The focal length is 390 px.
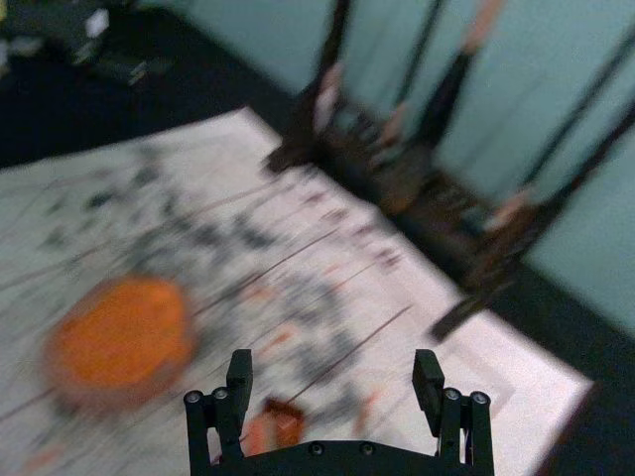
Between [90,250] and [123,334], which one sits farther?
[90,250]

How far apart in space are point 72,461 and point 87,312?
0.093 meters

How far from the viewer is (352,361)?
29.9 centimetres

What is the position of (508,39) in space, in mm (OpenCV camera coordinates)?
(181, -187, 362)

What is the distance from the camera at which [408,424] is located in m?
0.273

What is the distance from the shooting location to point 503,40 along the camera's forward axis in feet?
1.199

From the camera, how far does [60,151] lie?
1.335 ft

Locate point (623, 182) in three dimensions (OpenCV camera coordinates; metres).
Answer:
(0.268, -0.048, 0.335)

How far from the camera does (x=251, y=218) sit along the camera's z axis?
39.0cm

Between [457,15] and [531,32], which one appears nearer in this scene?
[531,32]

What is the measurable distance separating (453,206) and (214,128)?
0.311 meters

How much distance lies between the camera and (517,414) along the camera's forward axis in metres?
0.291

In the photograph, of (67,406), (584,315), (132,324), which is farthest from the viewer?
(584,315)

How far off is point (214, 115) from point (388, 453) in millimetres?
487

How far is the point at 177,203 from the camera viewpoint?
15.22 inches

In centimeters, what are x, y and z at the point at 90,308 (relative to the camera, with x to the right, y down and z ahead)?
(-16.0, 5.0, 27.7)

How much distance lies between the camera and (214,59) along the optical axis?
2.041 ft

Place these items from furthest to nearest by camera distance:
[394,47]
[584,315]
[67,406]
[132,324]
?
[394,47], [584,315], [132,324], [67,406]

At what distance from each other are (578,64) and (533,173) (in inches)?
6.05

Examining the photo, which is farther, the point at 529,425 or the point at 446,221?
the point at 446,221

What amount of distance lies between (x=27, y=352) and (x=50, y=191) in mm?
168

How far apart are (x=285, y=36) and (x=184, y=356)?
1.614ft

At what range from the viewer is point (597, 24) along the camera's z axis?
1.028 feet
